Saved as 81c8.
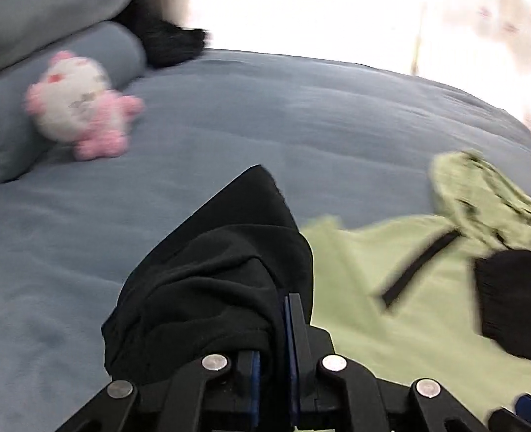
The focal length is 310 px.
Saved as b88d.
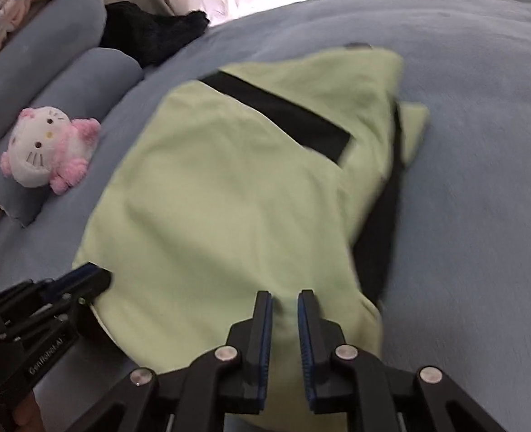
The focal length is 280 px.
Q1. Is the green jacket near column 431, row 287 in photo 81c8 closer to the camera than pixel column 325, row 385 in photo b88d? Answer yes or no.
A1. No

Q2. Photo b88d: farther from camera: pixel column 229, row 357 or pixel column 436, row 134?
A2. pixel column 436, row 134

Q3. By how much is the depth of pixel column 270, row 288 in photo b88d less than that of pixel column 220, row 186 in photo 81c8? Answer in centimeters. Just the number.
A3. 29.9

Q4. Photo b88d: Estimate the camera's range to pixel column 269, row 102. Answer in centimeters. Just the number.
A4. 19.6

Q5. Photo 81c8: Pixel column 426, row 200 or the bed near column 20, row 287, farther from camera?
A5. pixel column 426, row 200

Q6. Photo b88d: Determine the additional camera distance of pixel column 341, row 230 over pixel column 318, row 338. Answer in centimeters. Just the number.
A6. 4.3

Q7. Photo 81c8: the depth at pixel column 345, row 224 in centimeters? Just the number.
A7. 37.6

